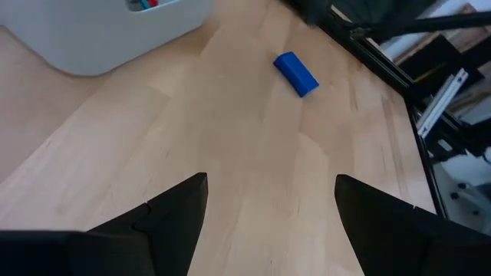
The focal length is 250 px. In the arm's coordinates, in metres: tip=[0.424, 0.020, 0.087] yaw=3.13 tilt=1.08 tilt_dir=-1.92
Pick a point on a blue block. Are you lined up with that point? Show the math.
Blue block: pixel (288, 64)
Going straight down, the gripper lands at: (191, 235)
Gap right in the image ≈ 0.094 m
Gap up in the image ≈ 0.229 m
Image right, in the arm's axes = (cos(yaw), sin(yaw)) = (cos(3.13), sin(3.13)) = (-1.000, 0.012)
Image up, in the arm's axes = (-sin(yaw), cos(yaw)) = (-0.012, -1.000)
Move = gap right × image right + gap up × image up = 0.094 × (-1.000, 0.012) + 0.229 × (-0.012, -1.000) = (-0.097, -0.228) m
Goal = tip + move = (0.424, 0.020) + (-0.097, -0.228) = (0.327, -0.208) m
Length of the move = √((-0.097)² + (-0.228)²) = 0.248 m
Lined up (within 0.02 m)? 0.248 ≥ 0.02, so no
